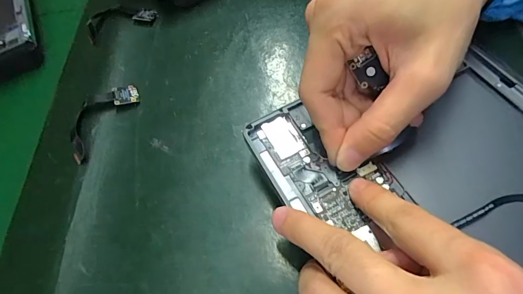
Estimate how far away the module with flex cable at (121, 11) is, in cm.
32.0
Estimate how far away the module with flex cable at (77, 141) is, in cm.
26.9
